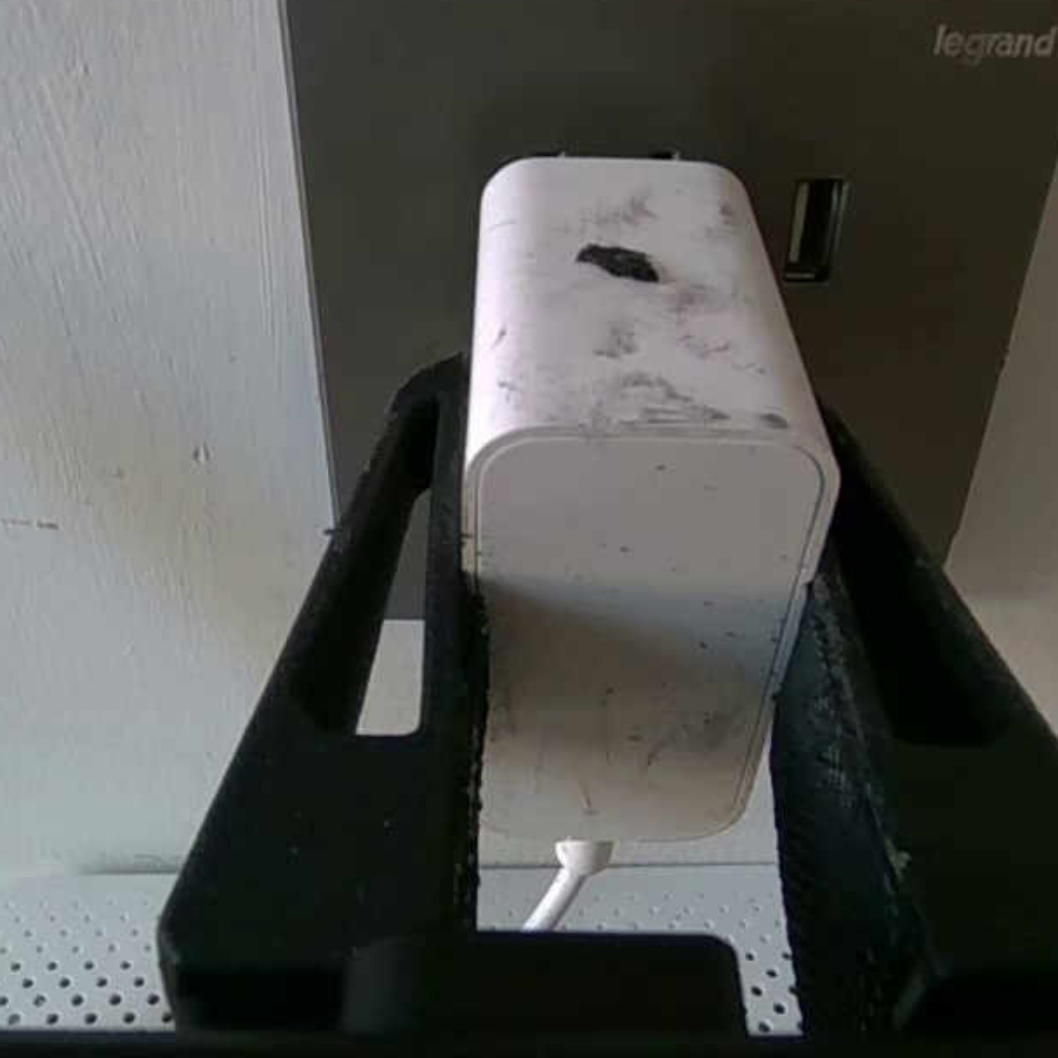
If objects were handed over in order from the top of the image to the bottom, which of the wall socket or the white adapter would be handed over first?
the wall socket

Suppose a straight sweep across the picture passes the wall socket and then the white adapter. Does it end on the left or right side?
left

Suppose both were swapped for identical balls at the same spots. Which ball would appear larger, the white adapter or the wall socket?
the white adapter

If the white adapter were moved to the other side of the wall socket, which way would it travel in the picture, right or left?
right

Suppose a radar at the camera lens pinged once. Would the echo off the white adapter arrive after the echo off the wall socket?
no

With a dark bar growing down from the image's top, would the white adapter stay uncovered longer than the wall socket?
yes

